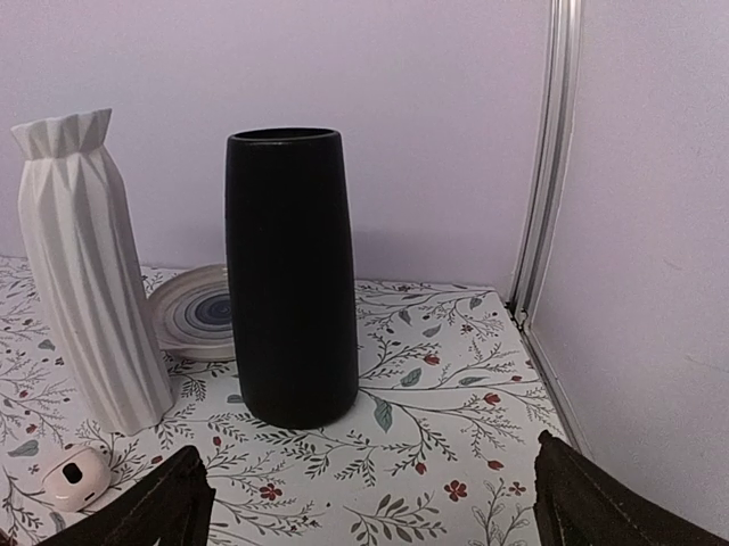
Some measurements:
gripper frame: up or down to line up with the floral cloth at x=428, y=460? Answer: Down.
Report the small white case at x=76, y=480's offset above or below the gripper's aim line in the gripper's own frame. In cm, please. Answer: Down: 11.8 centimeters.
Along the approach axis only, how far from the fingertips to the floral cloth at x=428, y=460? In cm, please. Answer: Around 11.4 centimeters.
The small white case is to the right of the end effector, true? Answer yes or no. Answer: No.
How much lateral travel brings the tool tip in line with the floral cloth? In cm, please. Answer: Right: 4.5 centimeters.
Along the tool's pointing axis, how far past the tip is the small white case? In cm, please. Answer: Around 4.4 centimeters.
